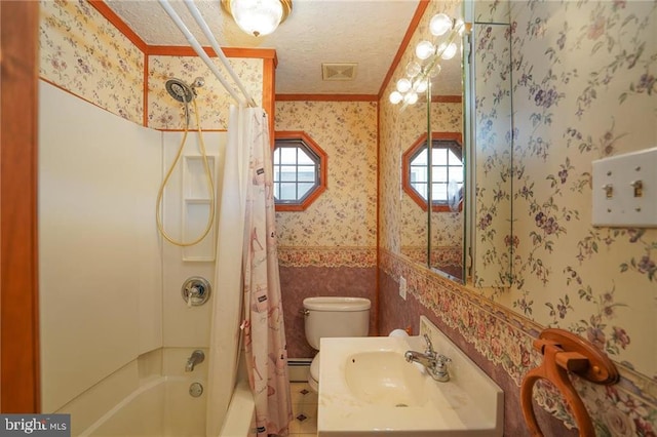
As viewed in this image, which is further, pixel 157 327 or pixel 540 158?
pixel 157 327

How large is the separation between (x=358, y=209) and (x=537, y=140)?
163 cm

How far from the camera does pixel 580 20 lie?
473mm

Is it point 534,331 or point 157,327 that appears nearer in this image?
point 534,331

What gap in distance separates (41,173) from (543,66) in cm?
164

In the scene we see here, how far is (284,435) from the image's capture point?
155cm

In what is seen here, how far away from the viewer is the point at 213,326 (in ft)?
4.56

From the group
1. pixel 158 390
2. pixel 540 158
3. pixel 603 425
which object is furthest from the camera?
pixel 158 390

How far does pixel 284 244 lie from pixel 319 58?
1365 millimetres

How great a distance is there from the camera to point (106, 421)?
126 centimetres

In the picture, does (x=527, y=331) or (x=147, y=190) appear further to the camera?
(x=147, y=190)

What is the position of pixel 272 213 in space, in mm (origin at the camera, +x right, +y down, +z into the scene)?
(-320, -26, 1501)

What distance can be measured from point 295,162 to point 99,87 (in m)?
1.29

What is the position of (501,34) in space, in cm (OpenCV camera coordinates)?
(43, -46, 66)

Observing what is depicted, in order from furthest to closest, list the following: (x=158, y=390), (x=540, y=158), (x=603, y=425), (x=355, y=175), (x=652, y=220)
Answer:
(x=355, y=175)
(x=158, y=390)
(x=540, y=158)
(x=603, y=425)
(x=652, y=220)

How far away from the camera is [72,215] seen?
114 centimetres

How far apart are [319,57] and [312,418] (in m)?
2.36

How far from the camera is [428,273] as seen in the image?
3.73ft

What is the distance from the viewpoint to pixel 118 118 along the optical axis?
4.44 ft

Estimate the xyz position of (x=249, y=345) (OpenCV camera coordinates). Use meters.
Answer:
(-0.42, 0.68, 1.41)

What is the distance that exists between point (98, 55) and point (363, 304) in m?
2.13

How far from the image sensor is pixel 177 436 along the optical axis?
1494 millimetres

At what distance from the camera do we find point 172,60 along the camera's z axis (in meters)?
1.59
